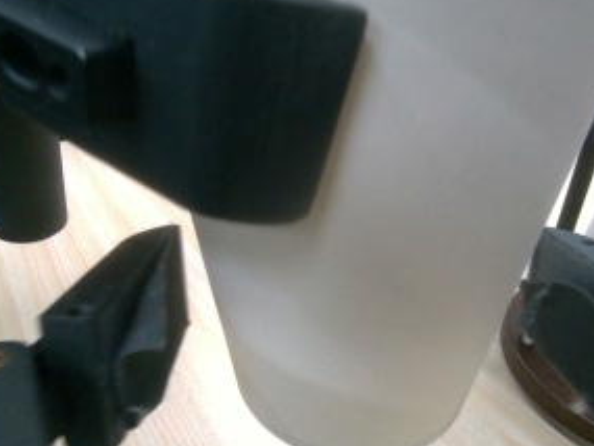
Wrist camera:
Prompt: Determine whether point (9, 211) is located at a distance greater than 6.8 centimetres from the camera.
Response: yep

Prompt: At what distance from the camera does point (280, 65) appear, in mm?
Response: approximately 33 millimetres

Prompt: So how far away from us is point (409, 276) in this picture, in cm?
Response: approximately 6.0 centimetres

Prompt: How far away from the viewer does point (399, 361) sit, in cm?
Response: approximately 7.2 centimetres

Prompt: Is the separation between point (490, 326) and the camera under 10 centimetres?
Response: yep

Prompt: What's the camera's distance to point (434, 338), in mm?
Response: approximately 70 millimetres

